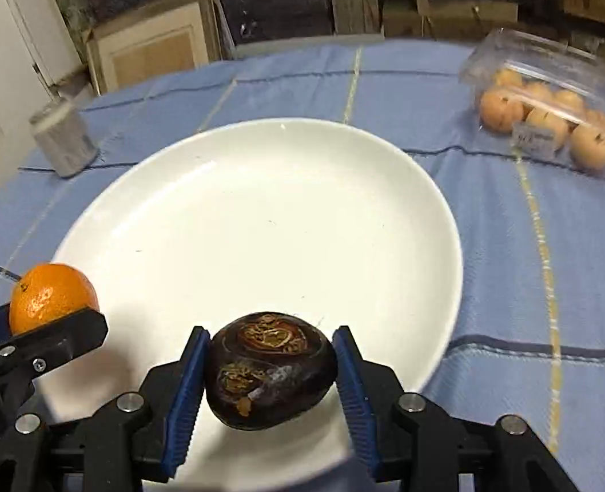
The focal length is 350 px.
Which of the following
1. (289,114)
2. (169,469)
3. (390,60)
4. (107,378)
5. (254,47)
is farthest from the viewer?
(254,47)

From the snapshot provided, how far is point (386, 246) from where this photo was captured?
201mm

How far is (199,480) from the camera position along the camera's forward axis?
4.38 inches

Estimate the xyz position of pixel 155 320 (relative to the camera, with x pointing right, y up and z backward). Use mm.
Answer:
(-89, -46, -199)

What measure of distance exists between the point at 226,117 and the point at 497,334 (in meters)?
0.333

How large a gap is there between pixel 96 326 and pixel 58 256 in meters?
0.124

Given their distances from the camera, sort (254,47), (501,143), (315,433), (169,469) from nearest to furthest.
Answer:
(169,469) < (315,433) < (501,143) < (254,47)

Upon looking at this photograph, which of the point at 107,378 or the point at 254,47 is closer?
the point at 107,378

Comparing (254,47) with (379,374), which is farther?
(254,47)

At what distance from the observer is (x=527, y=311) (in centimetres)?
16.6

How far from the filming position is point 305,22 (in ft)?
3.495

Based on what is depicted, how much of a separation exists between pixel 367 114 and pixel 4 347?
329mm

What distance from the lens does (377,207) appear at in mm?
217

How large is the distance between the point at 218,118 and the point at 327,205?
0.204m

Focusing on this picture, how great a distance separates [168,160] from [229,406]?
228mm

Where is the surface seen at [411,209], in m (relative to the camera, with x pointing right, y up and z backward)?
(0.064, 0.021, -0.197)

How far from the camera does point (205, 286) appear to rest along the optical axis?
21.0cm

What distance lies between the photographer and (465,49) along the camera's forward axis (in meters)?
0.376

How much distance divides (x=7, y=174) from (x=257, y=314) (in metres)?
1.448

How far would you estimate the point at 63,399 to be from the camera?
0.141 metres

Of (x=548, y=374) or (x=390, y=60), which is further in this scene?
(x=390, y=60)

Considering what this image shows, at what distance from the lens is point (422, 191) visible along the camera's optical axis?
0.634 feet

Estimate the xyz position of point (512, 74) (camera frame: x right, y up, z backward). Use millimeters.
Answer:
(191, 150, -245)
